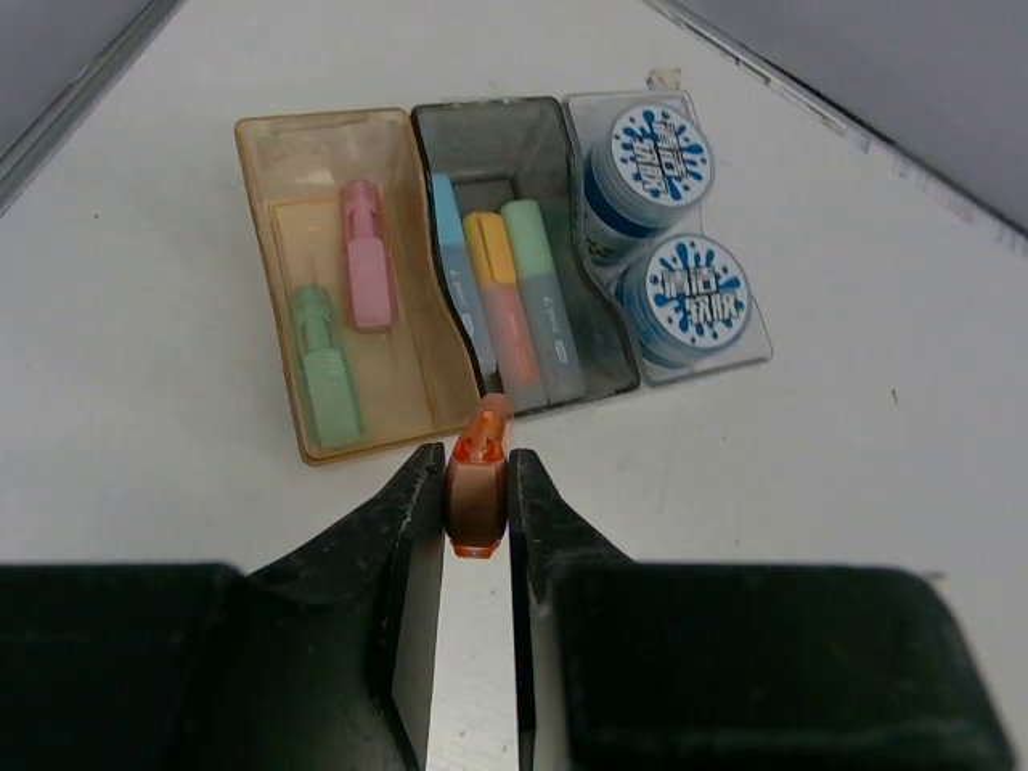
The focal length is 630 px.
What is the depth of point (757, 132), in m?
0.443
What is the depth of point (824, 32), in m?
0.447
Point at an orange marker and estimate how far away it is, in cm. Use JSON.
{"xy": [476, 473], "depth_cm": 12.7}
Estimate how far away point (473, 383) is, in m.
0.289
